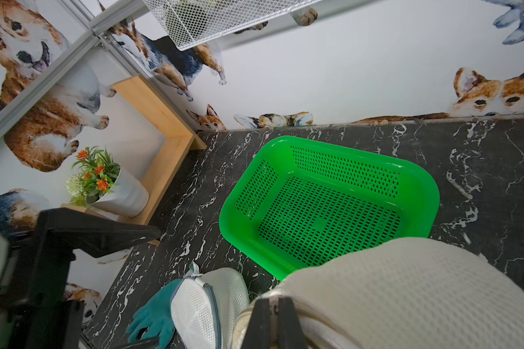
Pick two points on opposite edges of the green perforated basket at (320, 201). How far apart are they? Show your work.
Real size ≈ 40.1 cm
Edges: (219, 226), (420, 167)
Size in pixels = √((420 − 219)² + (226 − 167)²) = 209 px
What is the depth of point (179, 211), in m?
0.726
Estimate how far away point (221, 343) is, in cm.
40.4
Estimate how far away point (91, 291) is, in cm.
71.5
